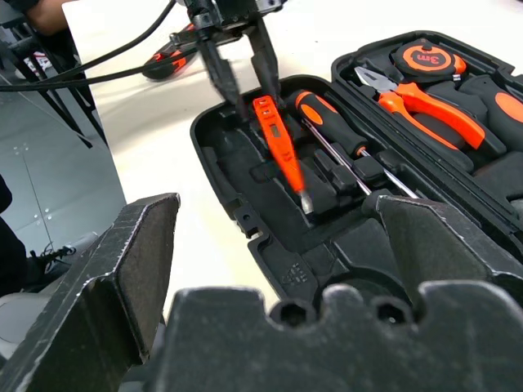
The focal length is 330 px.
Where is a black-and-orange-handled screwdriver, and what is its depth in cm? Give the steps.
Position in the image: (279, 139)
Endpoints: (274, 159), (294, 151)
Span in the image = sqrt((294 - 274)**2 + (159 - 151)**2) = 22 px
Actual span ~ 1.6 cm
Depth = focal length * actual span / span in the image = 330 * 1.6 / 22 = 24.0 cm
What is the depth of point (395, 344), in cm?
4.4
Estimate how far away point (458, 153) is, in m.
0.238
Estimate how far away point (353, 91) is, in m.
0.289
